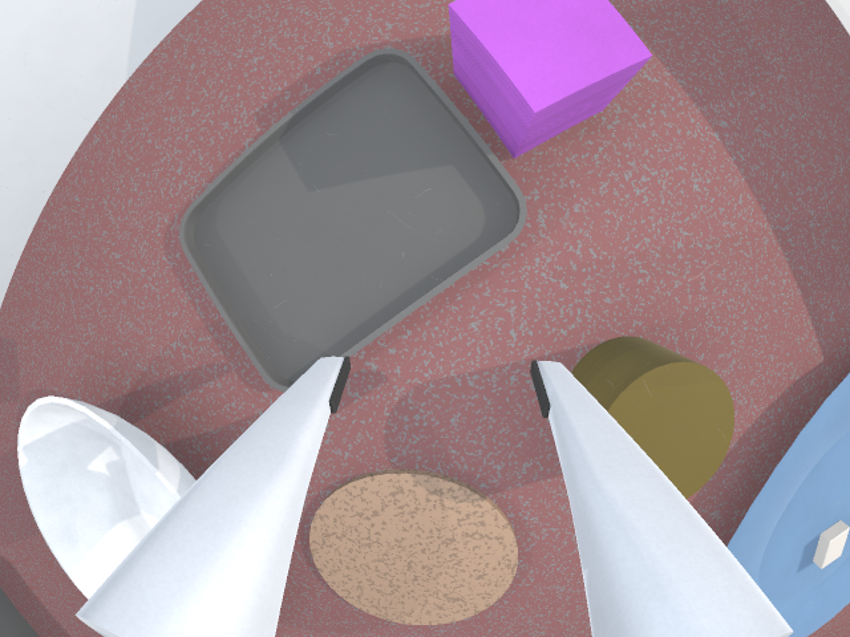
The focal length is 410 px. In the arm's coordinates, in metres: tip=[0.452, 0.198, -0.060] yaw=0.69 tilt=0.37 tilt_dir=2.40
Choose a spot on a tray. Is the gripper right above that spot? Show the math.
Tray: pixel (348, 216)
Going straight down, the gripper lands at: (446, 340)
Offset right in the picture ≈ -0.037 m
Offset up in the picture ≈ 0.048 m
Picture right, in the arm's axes = (cos(yaw), sin(yaw)) = (cos(0.69), sin(0.69)) = (0.771, 0.637)
Picture up, in the arm's axes = (-sin(yaw), cos(yaw)) = (-0.637, 0.771)
Move = offset right × picture right + offset up × picture up = -0.037 × (0.771, 0.637) + 0.048 × (-0.637, 0.771) = (-0.059, 0.013) m
Target = tip + move = (0.452, 0.198) + (-0.059, 0.013) = (0.393, 0.211) m
Length of the move = √((-0.059)² + 0.013²) = 0.060 m
Lined up (within 0.02 m)? 0.060 ≥ 0.02, so no
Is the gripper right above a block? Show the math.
Block: pixel (541, 63)
Going straight down, the gripper lands at: (446, 340)
Offset right in the picture ≈ 0.027 m
Offset up in the picture ≈ 0.086 m
Picture right, in the arm's axes = (cos(yaw), sin(yaw)) = (cos(0.69), sin(0.69)) = (0.771, 0.637)
Picture up, in the arm's axes = (-sin(yaw), cos(yaw)) = (-0.637, 0.771)
Move = offset right × picture right + offset up × picture up = 0.027 × (0.771, 0.637) + 0.086 × (-0.637, 0.771) = (-0.034, 0.084) m
Target = tip + move = (0.452, 0.198) + (-0.034, 0.084) = (0.418, 0.282) m
Length of the move = √((-0.034)² + 0.084²) = 0.091 m
Lined up (within 0.02 m)? 0.091 ≥ 0.02, so no
